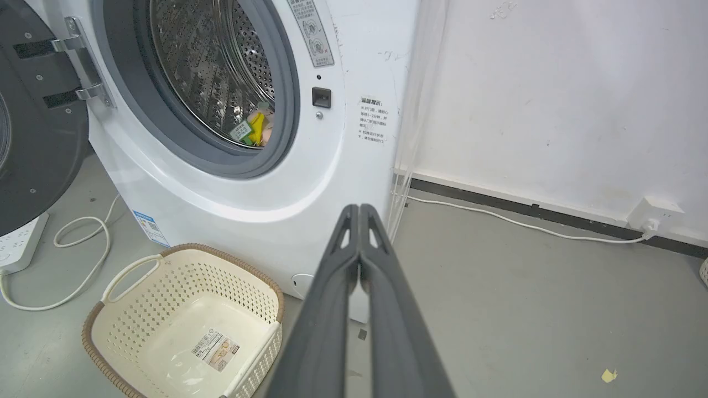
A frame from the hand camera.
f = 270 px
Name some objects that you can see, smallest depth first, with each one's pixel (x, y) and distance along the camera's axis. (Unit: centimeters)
1. beige plastic laundry basket: [203, 321], 58.1 cm
2. white washing machine: [245, 129], 58.9 cm
3. yellow cloth item: [258, 124], 59.2 cm
4. white power plug: [650, 228], 72.3 cm

